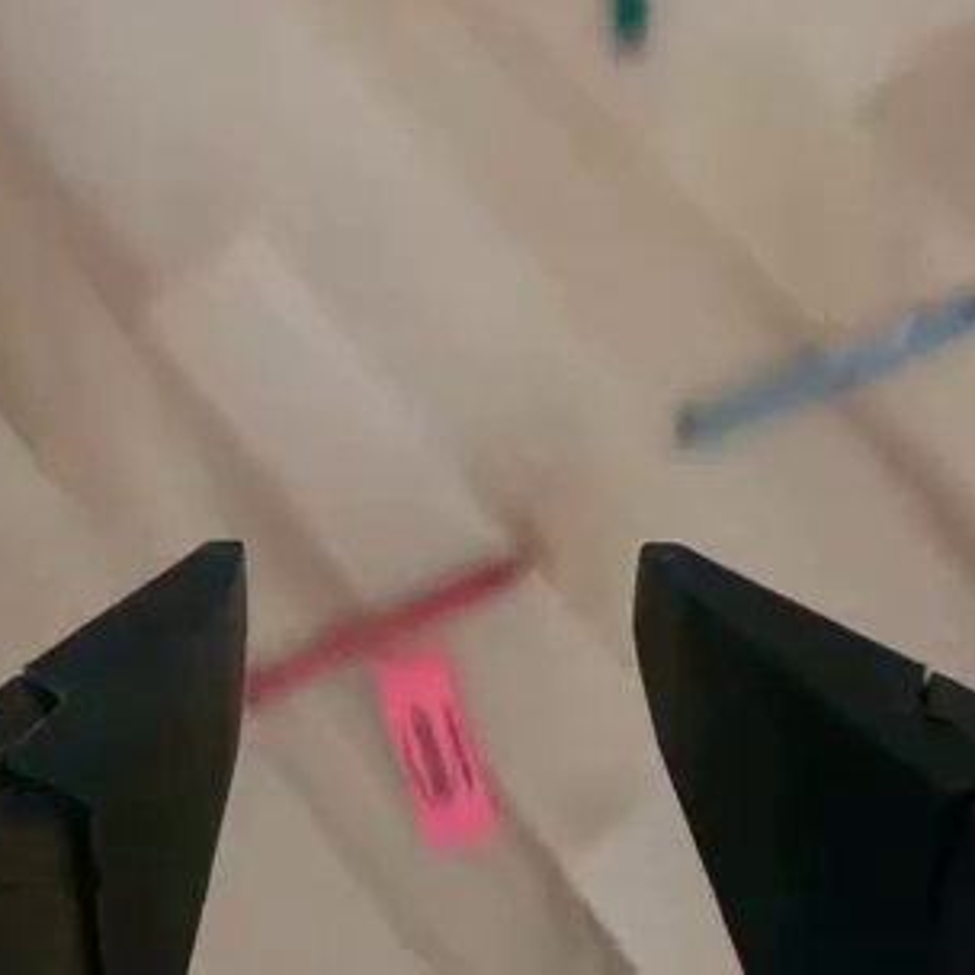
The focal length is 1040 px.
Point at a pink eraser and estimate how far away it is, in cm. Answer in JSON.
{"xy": [415, 675], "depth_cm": 27.6}
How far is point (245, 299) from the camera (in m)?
0.292
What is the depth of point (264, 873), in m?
0.285
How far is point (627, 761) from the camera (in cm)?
27.1
